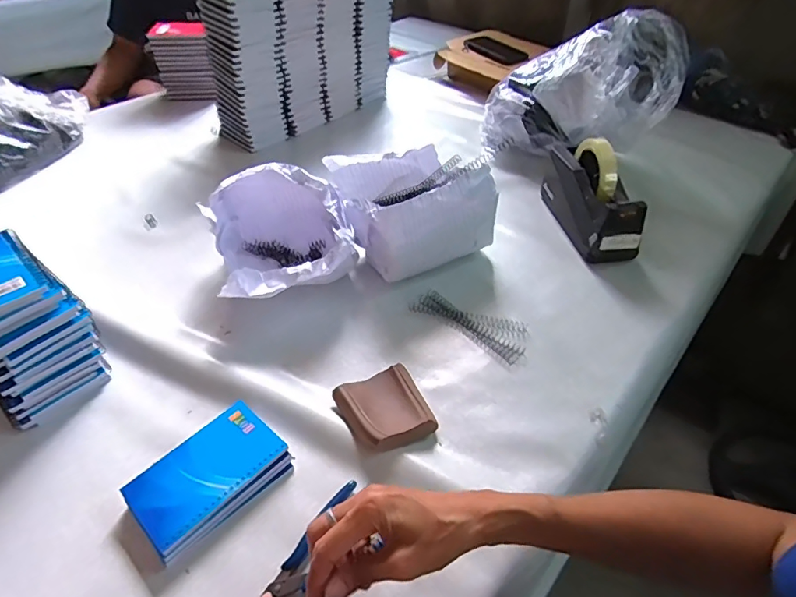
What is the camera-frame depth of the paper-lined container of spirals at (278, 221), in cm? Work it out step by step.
Edge pixels: (215, 245), (345, 214)
True span across the line of sight ≈ 18.0 cm
Span in the image = √((345 − 215)² + (245 − 214)²) = 134 px
Focal length ≈ 470 px
Depth = focal length × true span ÷ span in the image = 470 × 18.0 ÷ 134 = 63.1 cm
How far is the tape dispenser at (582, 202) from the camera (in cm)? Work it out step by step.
Edge pixels: (561, 148), (629, 260)
True span across the line of sight ≈ 19.7 cm
Span in the image = √((629 − 561)² + (260 − 148)²) = 131 px
Depth = focal length × true span ÷ span in the image = 470 × 19.7 ÷ 131 = 70.7 cm
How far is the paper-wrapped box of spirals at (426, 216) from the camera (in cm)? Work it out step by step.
Edge pixels: (333, 184), (495, 185)
True span across the line of sight ≈ 23.9 cm
Span in the image = √((495 − 333)² + (185 − 184)²) = 162 px
Depth = focal length × true span ÷ span in the image = 470 × 23.9 ÷ 162 = 69.3 cm
